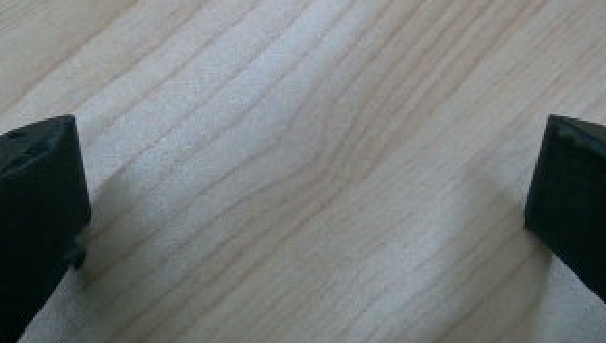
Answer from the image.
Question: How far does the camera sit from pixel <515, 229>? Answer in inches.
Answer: 3.8 in

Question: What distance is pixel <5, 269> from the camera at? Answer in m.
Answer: 0.061 m

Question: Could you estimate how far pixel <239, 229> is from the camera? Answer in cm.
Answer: 9.3 cm

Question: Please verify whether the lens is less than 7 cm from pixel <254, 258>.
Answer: No

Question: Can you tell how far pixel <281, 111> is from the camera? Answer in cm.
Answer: 10.3 cm

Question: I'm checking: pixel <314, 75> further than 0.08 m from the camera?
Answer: Yes

